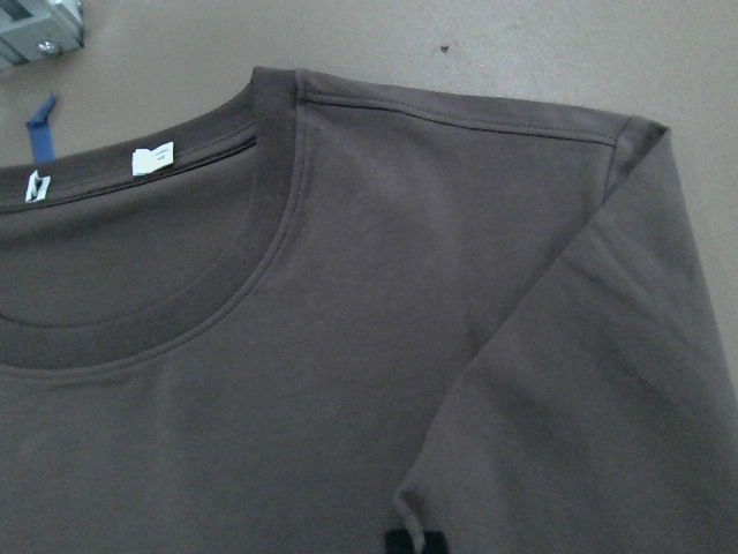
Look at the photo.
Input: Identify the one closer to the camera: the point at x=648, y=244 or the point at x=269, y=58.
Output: point at x=648, y=244
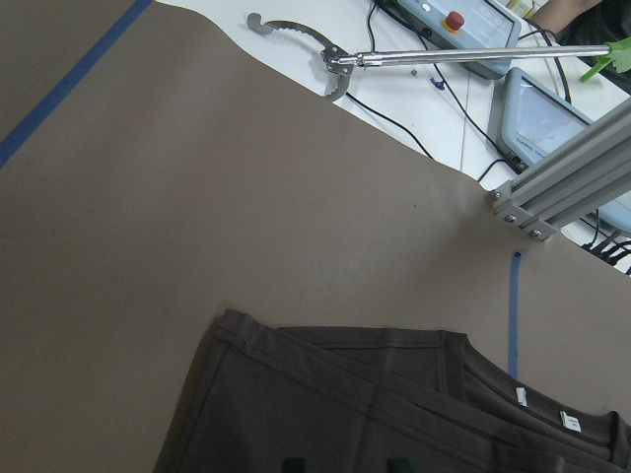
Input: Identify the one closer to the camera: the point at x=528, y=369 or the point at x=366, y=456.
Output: point at x=366, y=456
